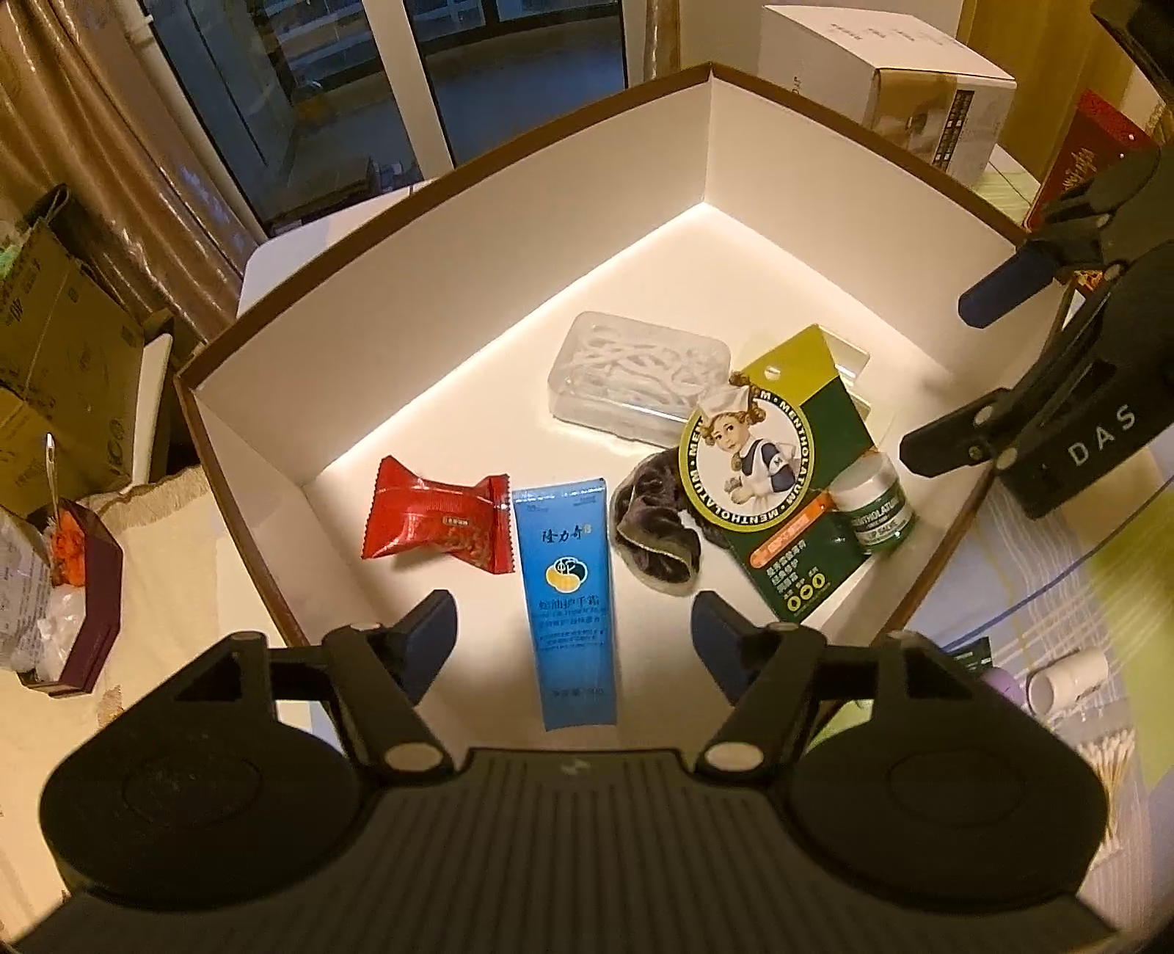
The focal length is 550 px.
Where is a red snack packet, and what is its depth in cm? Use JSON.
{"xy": [431, 519], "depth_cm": 23.3}
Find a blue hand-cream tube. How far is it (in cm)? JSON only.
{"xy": [566, 596], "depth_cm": 22.9}
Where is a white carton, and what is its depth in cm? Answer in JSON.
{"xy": [879, 81], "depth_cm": 23.2}
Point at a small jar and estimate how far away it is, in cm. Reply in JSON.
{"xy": [874, 504], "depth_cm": 20.4}
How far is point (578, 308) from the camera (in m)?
0.31
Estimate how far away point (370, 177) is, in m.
1.44
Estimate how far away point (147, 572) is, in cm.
56.6
